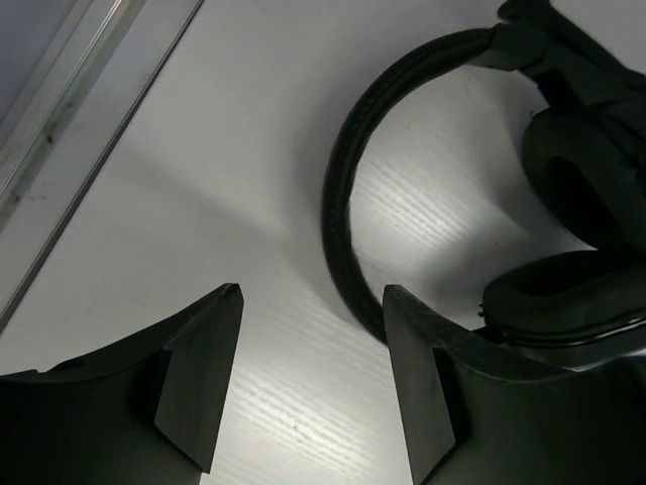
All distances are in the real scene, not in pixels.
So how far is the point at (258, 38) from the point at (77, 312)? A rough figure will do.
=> About 16 cm.
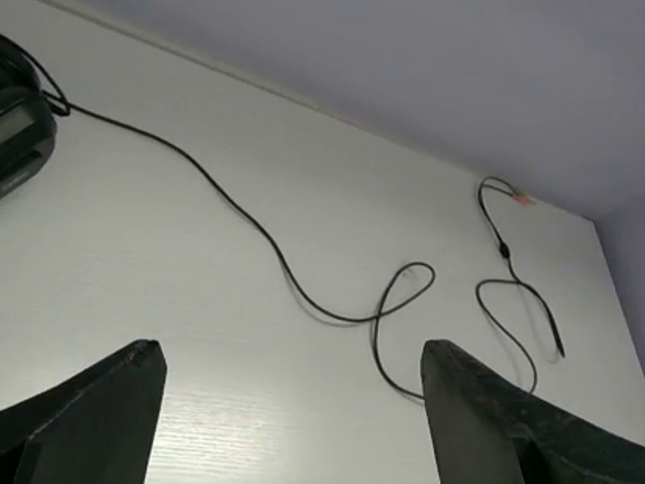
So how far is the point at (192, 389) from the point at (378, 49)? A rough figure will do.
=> About 42 cm.
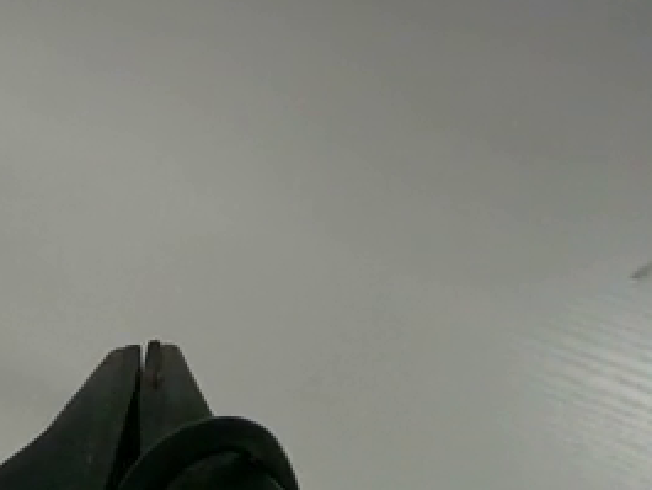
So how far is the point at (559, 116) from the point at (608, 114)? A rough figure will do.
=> About 2 cm.
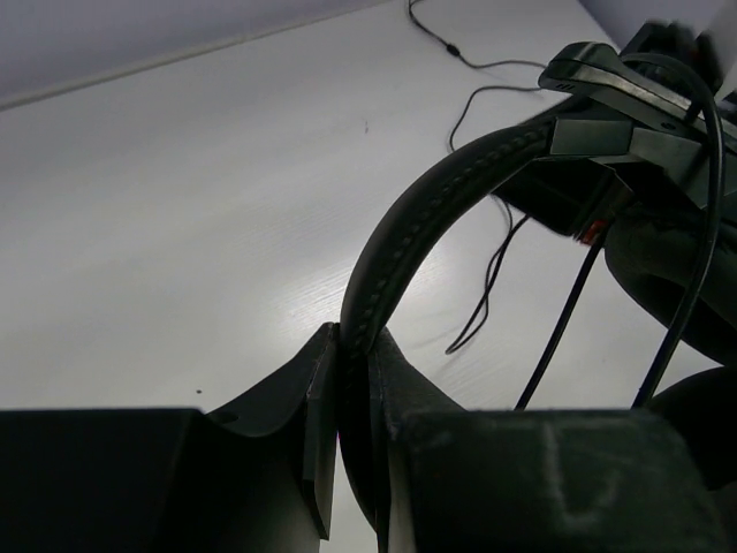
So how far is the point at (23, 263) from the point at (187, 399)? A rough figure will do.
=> About 23 cm.
